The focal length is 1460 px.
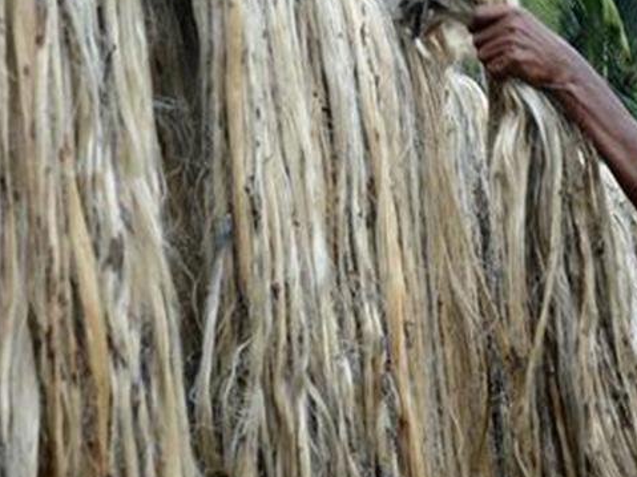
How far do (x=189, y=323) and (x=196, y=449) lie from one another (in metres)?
0.15

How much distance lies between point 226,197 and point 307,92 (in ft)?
0.68

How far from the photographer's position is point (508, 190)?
201 cm

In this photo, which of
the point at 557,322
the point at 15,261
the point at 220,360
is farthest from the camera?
the point at 557,322

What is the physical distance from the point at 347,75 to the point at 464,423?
21.1 inches

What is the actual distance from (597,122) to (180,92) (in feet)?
2.05

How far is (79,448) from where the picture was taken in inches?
50.3

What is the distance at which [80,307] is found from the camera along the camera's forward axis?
4.24 ft

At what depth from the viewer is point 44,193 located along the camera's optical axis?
1280 millimetres

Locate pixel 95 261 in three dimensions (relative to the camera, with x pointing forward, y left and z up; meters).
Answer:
(1.32, 0.20, -0.02)

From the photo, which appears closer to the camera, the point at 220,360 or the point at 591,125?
the point at 220,360

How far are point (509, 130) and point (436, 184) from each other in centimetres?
13

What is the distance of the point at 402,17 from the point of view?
2.02m

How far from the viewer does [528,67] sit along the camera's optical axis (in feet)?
6.46

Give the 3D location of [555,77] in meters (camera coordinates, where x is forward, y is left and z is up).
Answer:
(1.99, -0.32, 0.22)

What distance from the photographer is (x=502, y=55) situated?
6.49 feet

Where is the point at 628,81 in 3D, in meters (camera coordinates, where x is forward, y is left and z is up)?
(22.98, -4.91, 2.50)

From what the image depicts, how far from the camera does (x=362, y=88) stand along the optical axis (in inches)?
71.7

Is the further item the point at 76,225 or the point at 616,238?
the point at 616,238

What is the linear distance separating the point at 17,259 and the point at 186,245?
0.42m

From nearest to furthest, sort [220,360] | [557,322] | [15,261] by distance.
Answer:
[15,261], [220,360], [557,322]

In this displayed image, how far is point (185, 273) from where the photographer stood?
1.63m

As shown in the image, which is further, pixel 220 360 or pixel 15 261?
pixel 220 360
